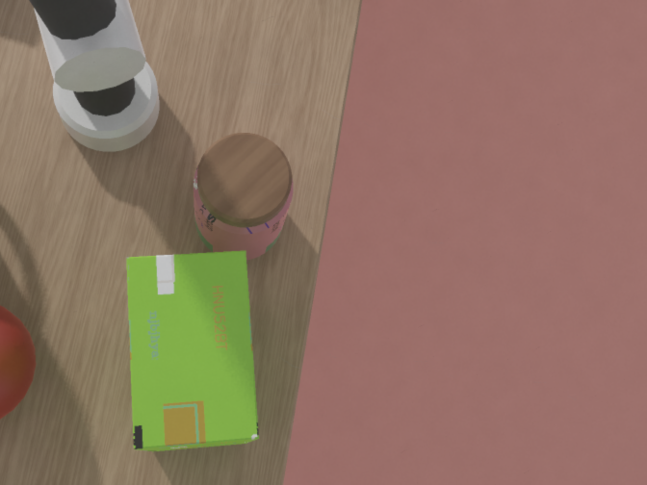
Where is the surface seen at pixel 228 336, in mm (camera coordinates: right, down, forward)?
(-49, 49, 455)

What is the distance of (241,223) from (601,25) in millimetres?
1398

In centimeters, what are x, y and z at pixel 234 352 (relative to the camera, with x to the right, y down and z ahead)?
(-4.6, 5.7, 45.3)

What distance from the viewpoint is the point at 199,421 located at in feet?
1.453

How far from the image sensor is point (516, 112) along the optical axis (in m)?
1.661

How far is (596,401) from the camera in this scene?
60.92 inches

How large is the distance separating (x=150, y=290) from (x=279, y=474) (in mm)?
204

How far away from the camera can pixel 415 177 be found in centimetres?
160.4

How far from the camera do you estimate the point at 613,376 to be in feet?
5.126

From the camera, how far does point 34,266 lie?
61.0cm

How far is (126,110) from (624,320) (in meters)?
1.216

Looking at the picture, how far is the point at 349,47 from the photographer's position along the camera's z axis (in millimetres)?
680

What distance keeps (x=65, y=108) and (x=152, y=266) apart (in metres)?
0.200

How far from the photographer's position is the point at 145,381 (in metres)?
0.444
